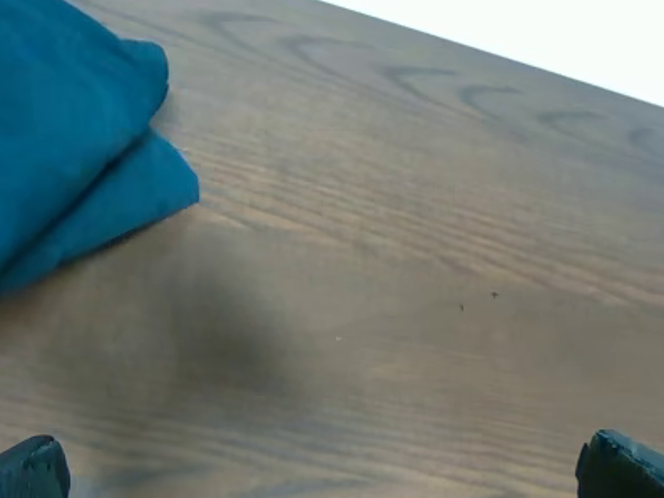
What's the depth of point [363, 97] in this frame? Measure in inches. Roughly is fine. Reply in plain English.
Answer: Along the camera's viewing axis, point [363, 97] is 22 inches out.
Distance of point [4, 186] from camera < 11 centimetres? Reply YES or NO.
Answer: NO
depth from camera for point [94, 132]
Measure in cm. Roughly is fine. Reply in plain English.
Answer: In this image, the depth of point [94, 132] is roughly 31 centimetres.
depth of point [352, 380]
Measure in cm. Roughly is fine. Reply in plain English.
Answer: In this image, the depth of point [352, 380] is roughly 38 centimetres.
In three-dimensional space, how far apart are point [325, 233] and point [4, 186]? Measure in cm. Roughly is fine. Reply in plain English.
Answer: distance from point [325, 233] to point [4, 186] is roughly 25 centimetres
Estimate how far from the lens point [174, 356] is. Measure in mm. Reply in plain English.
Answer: Point [174, 356] appears at a camera distance of 351 millimetres.
